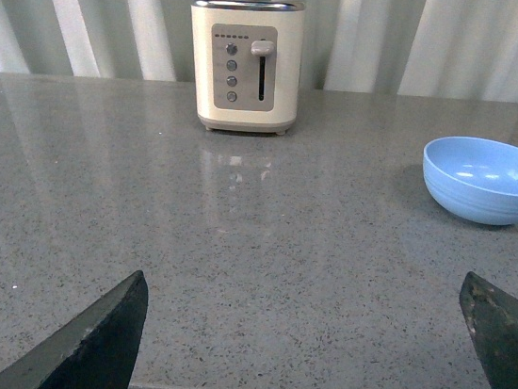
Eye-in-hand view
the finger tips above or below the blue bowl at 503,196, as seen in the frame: below
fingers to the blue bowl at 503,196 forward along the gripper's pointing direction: 21.4 cm
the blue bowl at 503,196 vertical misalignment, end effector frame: down by 8.9 cm
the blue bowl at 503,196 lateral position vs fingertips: right by 20.3 cm
